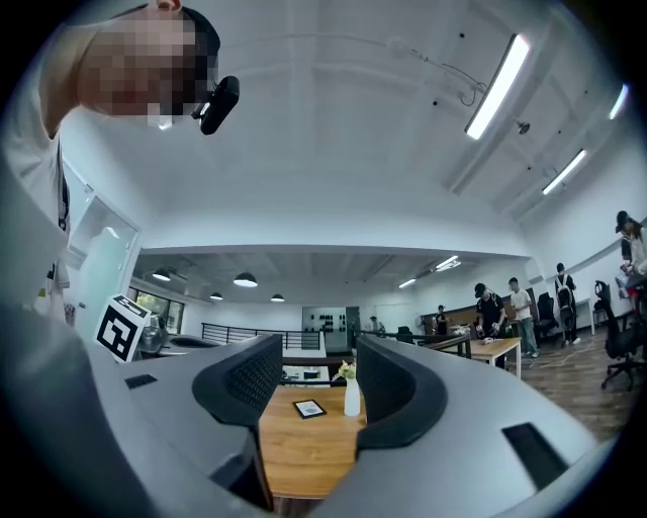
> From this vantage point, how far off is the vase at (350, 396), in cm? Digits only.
71.0
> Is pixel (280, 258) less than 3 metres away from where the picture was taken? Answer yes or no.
No
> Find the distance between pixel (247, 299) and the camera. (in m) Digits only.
6.308
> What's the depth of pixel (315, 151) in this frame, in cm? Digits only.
209.1
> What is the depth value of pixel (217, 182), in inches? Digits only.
80.0
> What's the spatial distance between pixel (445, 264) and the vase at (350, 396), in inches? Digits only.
207.8
